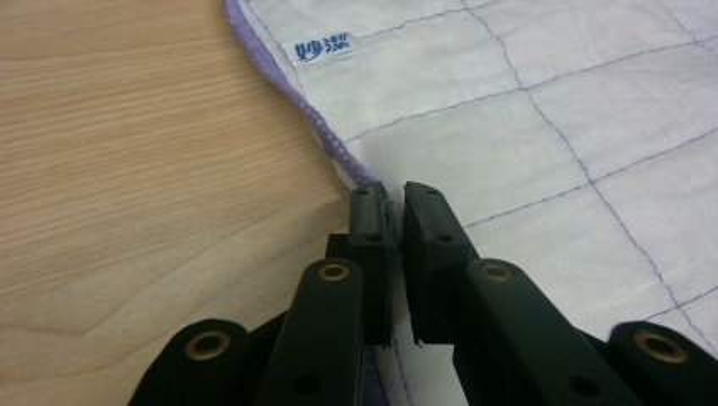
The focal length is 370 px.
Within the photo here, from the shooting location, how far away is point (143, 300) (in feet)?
0.327

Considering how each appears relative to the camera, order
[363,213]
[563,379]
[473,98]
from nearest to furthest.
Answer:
1. [563,379]
2. [363,213]
3. [473,98]

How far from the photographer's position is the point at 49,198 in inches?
4.32

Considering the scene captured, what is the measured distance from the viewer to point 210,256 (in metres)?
0.106

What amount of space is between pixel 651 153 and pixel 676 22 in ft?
0.292

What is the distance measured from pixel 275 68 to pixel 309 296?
0.103 meters

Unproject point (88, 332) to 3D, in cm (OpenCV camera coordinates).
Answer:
(-7.0, 3.4, 9.5)

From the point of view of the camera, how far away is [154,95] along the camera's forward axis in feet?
0.427

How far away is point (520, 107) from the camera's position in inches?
5.62

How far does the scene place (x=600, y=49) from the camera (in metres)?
0.163

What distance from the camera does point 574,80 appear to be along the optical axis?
15.3 centimetres

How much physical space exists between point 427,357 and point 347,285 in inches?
1.32

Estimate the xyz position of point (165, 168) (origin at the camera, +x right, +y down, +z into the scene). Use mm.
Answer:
(-62, -11, 118)

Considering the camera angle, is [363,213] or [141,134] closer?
[363,213]

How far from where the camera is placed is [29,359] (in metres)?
0.091

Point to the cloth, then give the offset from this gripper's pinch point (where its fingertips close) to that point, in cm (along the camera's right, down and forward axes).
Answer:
[542, 127], offset (6.0, -3.6, 2.6)

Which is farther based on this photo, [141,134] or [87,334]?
[141,134]

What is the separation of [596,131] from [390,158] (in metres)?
0.088
